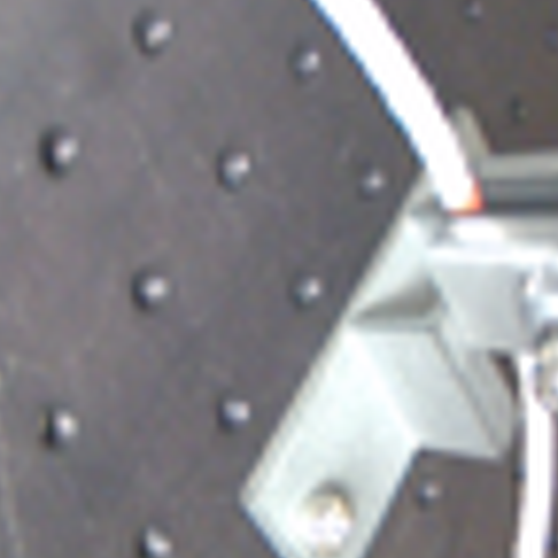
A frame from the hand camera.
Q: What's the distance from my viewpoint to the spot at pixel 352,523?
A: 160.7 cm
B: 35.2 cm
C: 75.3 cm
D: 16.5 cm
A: D: 16.5 cm
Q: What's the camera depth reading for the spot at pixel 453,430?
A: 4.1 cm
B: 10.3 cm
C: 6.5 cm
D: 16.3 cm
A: D: 16.3 cm
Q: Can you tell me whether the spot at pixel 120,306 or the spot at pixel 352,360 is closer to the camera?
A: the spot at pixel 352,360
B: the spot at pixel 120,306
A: B: the spot at pixel 120,306
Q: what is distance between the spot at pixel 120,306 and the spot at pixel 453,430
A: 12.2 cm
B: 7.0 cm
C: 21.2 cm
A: B: 7.0 cm
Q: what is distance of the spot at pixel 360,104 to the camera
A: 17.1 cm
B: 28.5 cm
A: A: 17.1 cm
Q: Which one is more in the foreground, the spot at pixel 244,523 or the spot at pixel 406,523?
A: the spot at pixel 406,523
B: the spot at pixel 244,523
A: B: the spot at pixel 244,523
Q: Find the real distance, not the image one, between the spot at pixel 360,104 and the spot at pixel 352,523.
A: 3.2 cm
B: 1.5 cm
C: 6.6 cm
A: C: 6.6 cm
